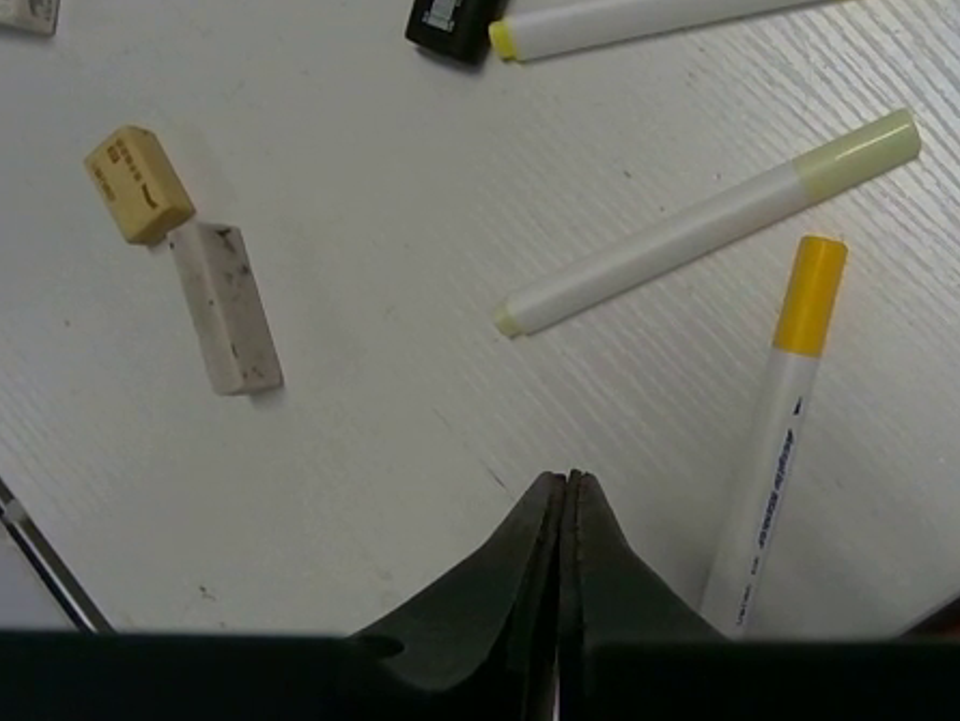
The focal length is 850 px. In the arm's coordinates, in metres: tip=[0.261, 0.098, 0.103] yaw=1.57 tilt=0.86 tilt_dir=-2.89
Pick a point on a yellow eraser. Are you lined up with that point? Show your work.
Yellow eraser: at (136, 181)
Spot straight below the gripper: (674, 440)
Offset right in the picture ≈ -0.175 m
Offset up in the picture ≈ 0.078 m
Picture right, in the arm's axes = (cos(yaw), sin(yaw)) = (cos(1.57), sin(1.57)) = (0.001, 1.000)
Picture up, in the arm's axes = (-sin(yaw), cos(yaw)) = (-1.000, 0.001)
Move = offset right × picture right + offset up × picture up = -0.175 × (0.001, 1.000) + 0.078 × (-1.000, 0.001) = (-0.078, -0.175) m
Goal = tip + move = (0.261, 0.098) + (-0.078, -0.175) = (0.183, -0.077) m
Length of the move = √((-0.078)² + (-0.175)²) = 0.192 m
Lined up (within 0.02 m)? 0.192 ≥ 0.02, so no
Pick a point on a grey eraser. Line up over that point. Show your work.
Grey eraser: at (212, 257)
Spot straight below the gripper: (674, 440)
Offset right in the picture ≈ -0.144 m
Offset up in the picture ≈ 0.053 m
Picture right, in the arm's axes = (cos(yaw), sin(yaw)) = (cos(1.57), sin(1.57)) = (0.001, 1.000)
Picture up, in the arm's axes = (-sin(yaw), cos(yaw)) = (-1.000, 0.001)
Move = offset right × picture right + offset up × picture up = -0.144 × (0.001, 1.000) + 0.053 × (-1.000, 0.001) = (-0.053, -0.144) m
Goal = tip + move = (0.261, 0.098) + (-0.053, -0.144) = (0.208, -0.046) m
Length of the move = √((-0.053)² + (-0.144)²) = 0.153 m
Already lined up (within 0.02 m)? 0.153 ≥ 0.02, so no
